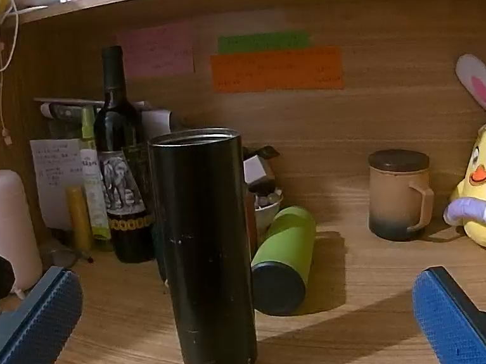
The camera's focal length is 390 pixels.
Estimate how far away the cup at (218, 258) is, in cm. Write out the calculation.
True span ≈ 6.3 cm
Edge pixels: (162, 263), (251, 256)
Span in the image = √((251 − 162)² + (263 − 256)²) = 89 px
Depth = focal length × true span / span in the image = 390 × 6.3 / 89 = 27.6 cm
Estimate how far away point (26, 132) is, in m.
0.54
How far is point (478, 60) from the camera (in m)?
0.49
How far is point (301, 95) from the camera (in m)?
0.60
